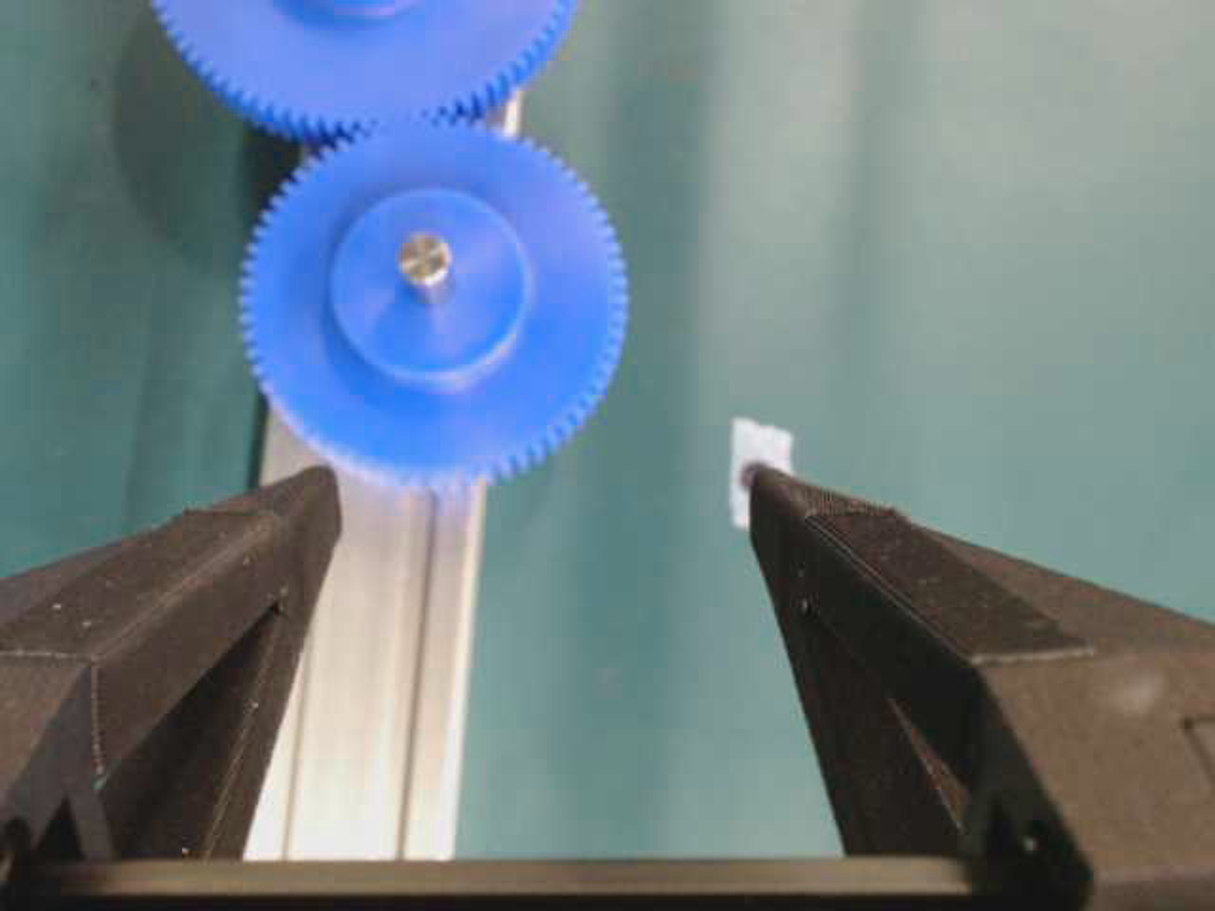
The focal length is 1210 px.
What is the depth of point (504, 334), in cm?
29.6
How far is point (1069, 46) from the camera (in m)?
0.405
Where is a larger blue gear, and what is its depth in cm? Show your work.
Pixel: (314, 71)
Edge pixels: (198, 71), (538, 71)
Apparent size = 538 - 198 = 340 px
True size ≈ 9.0 cm
Distance from the camera = focal length × true size / apparent size = 1210 × 9.0 / 340 = 32.0 cm
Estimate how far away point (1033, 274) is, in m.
0.385
